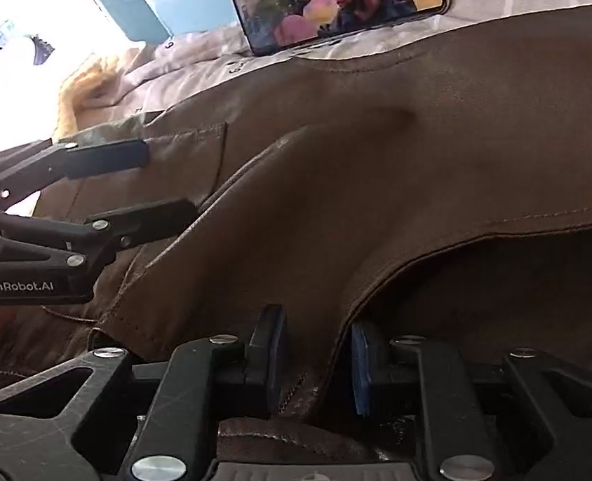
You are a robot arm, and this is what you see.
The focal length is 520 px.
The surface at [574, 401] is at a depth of eight centimetres.
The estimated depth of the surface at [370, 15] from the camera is thirty-four centimetres.
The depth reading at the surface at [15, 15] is sixty-one centimetres.
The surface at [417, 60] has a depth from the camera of twenty-two centimetres.
